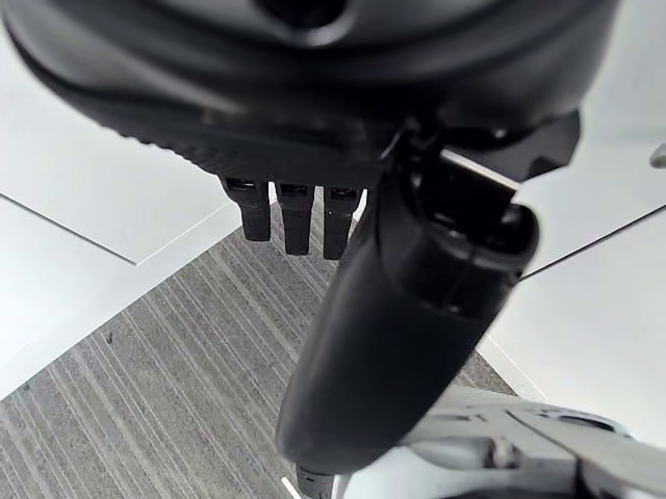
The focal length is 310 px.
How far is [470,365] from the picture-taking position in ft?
2.05

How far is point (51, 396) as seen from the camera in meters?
0.58

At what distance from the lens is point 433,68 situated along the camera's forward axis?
4.7cm

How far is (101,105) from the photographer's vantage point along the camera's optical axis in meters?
0.05

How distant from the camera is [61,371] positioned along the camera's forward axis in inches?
23.15

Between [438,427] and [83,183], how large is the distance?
0.51 metres

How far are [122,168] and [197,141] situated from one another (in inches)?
18.56

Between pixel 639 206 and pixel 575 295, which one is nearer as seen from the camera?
pixel 639 206

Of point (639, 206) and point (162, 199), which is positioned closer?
point (639, 206)

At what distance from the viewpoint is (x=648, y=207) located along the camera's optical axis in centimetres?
19.3

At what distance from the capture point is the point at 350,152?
59mm

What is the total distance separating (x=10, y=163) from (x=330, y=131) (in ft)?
1.51

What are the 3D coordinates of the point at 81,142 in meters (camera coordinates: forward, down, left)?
(0.370, -0.138, 0.312)

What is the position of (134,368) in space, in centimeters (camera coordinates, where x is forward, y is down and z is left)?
(59.4, 20.2, 40.0)

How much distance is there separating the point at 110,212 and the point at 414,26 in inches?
21.86

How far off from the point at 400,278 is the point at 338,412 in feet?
0.11

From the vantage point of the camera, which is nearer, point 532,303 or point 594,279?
point 594,279

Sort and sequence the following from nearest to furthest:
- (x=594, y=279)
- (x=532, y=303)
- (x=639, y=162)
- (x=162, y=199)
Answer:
1. (x=639, y=162)
2. (x=594, y=279)
3. (x=532, y=303)
4. (x=162, y=199)

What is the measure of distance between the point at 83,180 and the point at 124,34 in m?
0.48

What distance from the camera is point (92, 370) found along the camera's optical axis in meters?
0.59

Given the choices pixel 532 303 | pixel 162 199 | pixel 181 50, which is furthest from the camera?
pixel 162 199

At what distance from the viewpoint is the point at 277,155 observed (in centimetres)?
6.5

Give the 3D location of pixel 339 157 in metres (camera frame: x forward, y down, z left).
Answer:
(0.062, -0.020, 0.002)
